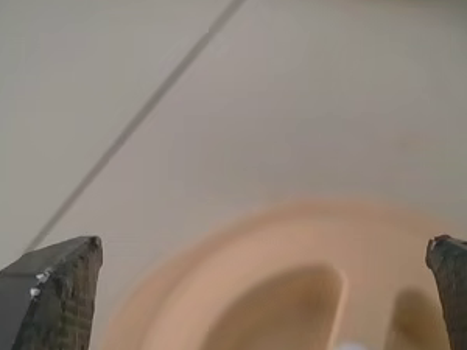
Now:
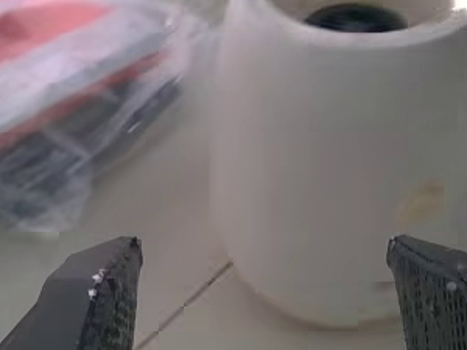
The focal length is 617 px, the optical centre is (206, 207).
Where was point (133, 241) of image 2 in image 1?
on the gripper
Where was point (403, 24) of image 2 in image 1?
out of view
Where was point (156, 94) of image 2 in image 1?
out of view
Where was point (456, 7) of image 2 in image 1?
out of view
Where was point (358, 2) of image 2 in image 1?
out of view
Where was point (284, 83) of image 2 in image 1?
out of view
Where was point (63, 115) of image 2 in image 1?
out of view
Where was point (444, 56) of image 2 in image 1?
out of view
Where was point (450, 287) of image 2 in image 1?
on the gripper
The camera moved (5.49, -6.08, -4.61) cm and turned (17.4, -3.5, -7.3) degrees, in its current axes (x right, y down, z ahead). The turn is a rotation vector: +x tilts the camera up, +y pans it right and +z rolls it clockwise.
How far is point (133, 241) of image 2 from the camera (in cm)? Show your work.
In image 1: it moves with the camera, so can't triangulate
Estimated depth ≈ 9.9 cm
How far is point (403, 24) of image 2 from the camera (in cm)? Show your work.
In image 1: out of view, so can't triangulate
Estimated depth ≈ 27.2 cm
